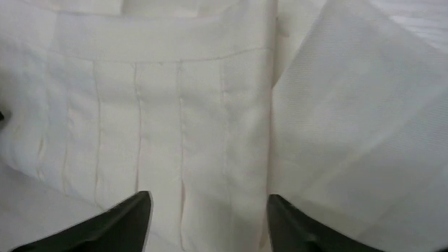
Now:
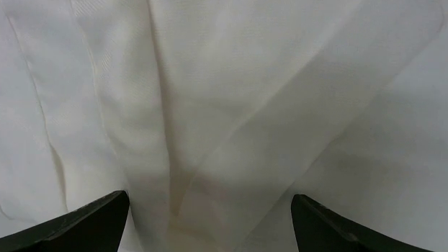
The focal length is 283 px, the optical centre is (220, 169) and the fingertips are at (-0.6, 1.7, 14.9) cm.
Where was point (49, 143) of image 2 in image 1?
[181, 179]
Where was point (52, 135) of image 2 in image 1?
[184, 173]
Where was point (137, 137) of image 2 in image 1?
[247, 180]
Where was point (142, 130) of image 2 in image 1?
[251, 176]
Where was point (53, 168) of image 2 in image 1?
[179, 195]
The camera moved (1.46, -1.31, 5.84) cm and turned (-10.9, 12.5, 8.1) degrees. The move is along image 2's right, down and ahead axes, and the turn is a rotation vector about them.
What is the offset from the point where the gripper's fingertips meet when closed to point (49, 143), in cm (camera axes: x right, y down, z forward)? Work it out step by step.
Same point in image 1: (181, 179)
Lens distortion: small
Without the rotation = (181, 179) rotated by (10.9, -12.5, -8.1) degrees = (112, 134)
Parallax in x = 112 - 49 = 63 px
Pixels from centre = 112 - 220 = -108 px
Depth = (focal length · move right - pixels from centre · move ahead) / parallax = (283 · 1.46 - (-108) · 5.84) / 63 = (413.18 - (-630.72)) / 63 = 1043.9 / 63 = 16.6 cm
Right of the camera ≈ -10.2 cm
Down from the camera ≈ -1.6 cm
From the fingertips = (right, down, depth) - fingertips = (-10.2, -1.6, 16.6) - (-0.6, 1.7, 14.9) = (-9.6, -3.3, 1.7) cm
Between the fingers? no
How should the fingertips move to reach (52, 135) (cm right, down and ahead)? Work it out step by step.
Same point in image 1: (184, 173)
Lens distortion: small
Without the rotation = (184, 173) rotated by (10.9, -12.5, -8.1) degrees = (114, 127)
Parallax in x = 114 - 52 = 62 px
Pixels from centre = 114 - 220 = -106 px
Depth = (focal length · move right - pixels from centre · move ahead) / parallax = (283 · 1.46 - (-106) · 5.84) / 62 = (413.18 - (-619.04)) / 62 = 1032.22 / 62 = 16.6 cm
Right of the camera ≈ -10.0 cm
Down from the camera ≈ -2.1 cm
From the fingertips = (right, down, depth) - fingertips = (-10.0, -2.1, 16.6) - (-0.6, 1.7, 14.9) = (-9.4, -3.8, 1.7) cm
Between the fingers? no
